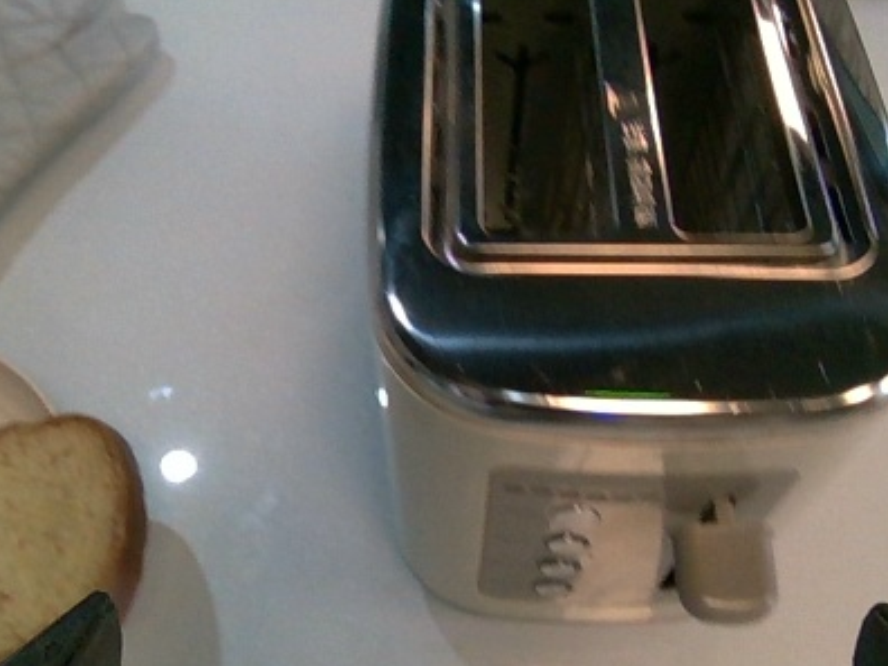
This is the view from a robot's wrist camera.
Q1. Distance the end effector must still advance to come level with the toaster seen at x=653, y=290, in centimeters?
A1. 14.2 cm.

Q2. lateral delta fingertips to the toaster seen at x=653, y=290
Answer in centimeters.
A2. 5.4 cm right.

